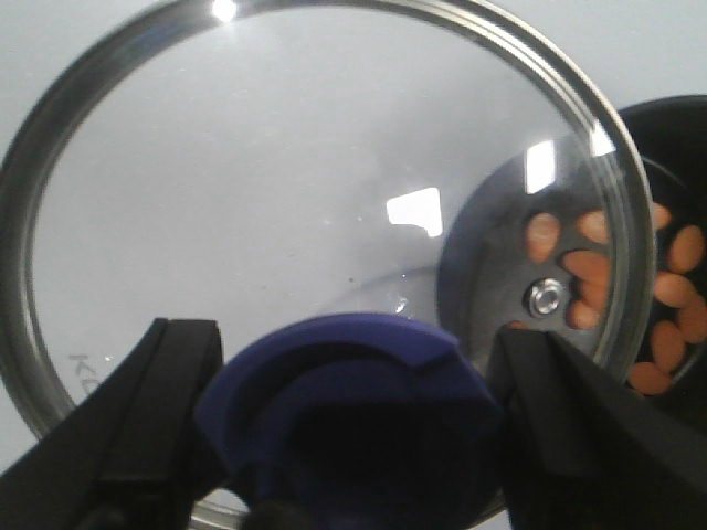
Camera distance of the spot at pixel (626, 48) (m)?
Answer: 0.292m
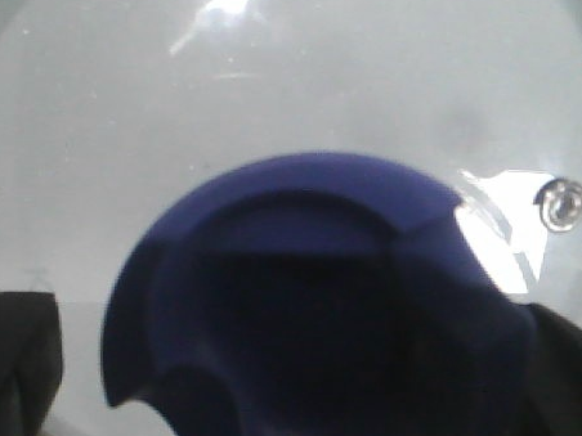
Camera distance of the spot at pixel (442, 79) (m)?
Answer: 0.134m
